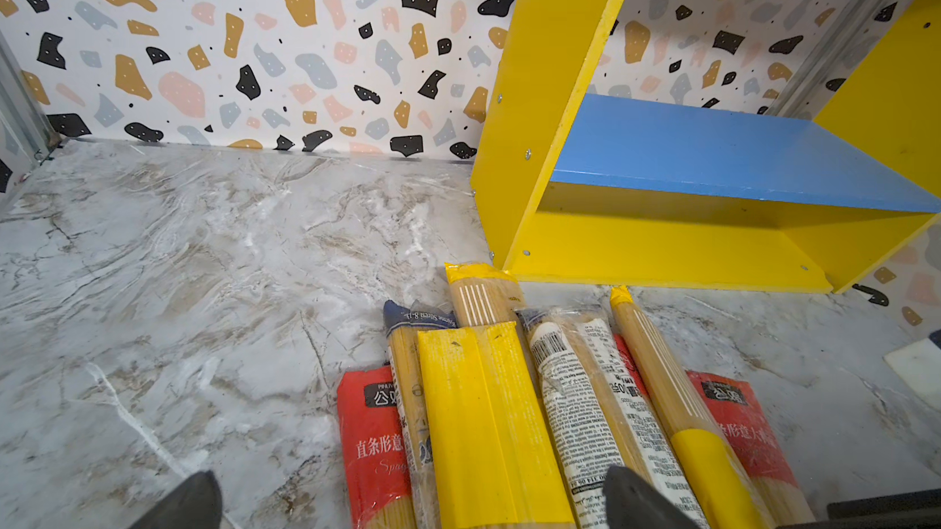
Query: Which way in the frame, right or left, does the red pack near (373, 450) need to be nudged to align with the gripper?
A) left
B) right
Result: B
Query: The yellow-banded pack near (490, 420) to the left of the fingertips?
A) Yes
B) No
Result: B
